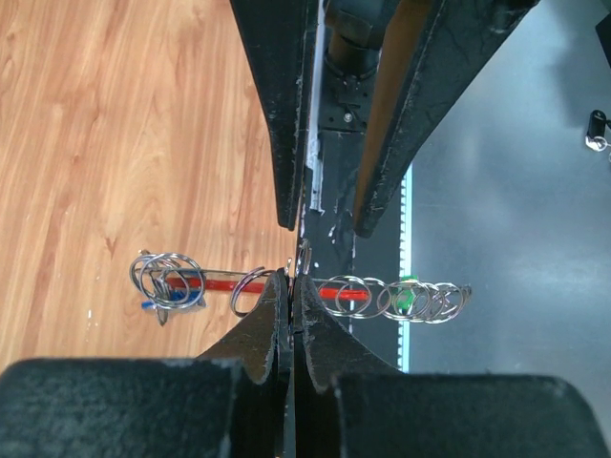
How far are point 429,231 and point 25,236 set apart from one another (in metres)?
0.45

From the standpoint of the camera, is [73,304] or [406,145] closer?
[406,145]

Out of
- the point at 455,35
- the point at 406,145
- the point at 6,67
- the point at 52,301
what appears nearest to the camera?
the point at 455,35

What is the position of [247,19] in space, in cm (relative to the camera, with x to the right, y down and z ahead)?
(-1.2, -4.4, 8.5)

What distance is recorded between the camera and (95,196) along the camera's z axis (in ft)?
1.49

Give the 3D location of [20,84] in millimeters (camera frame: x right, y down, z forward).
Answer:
(-337, -171, 476)

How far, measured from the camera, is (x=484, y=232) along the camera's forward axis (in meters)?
0.50

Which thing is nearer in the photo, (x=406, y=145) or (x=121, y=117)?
(x=406, y=145)

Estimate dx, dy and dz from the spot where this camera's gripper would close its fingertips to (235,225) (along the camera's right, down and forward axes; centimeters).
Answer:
(-7.4, -2.3, 31.8)

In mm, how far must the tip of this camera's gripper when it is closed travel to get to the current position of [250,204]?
334

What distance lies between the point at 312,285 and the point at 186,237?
0.35 meters

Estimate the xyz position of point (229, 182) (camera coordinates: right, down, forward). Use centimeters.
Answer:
(-8.8, -5.4, 47.8)

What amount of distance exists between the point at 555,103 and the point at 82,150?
60.3 centimetres

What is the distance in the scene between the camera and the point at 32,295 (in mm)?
421

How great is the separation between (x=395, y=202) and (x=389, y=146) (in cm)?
39.4

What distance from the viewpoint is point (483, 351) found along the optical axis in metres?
0.46

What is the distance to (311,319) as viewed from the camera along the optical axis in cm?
10.0

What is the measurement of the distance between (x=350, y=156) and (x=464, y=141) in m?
0.15

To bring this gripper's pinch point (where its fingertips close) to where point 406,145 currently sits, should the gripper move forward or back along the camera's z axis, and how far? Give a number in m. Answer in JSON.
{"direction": "back", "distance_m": 0.040}

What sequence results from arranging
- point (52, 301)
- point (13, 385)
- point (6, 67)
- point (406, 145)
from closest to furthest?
point (13, 385), point (406, 145), point (52, 301), point (6, 67)

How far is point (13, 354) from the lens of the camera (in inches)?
15.93

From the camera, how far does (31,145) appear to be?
18.09 inches

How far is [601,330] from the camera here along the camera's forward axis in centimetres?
48.6

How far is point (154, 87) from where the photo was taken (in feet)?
1.63

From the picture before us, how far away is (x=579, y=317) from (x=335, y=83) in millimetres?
403

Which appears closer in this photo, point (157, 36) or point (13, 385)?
point (13, 385)

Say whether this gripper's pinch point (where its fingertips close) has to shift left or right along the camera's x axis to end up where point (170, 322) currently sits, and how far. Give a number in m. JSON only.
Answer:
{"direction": "left", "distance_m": 0.138}
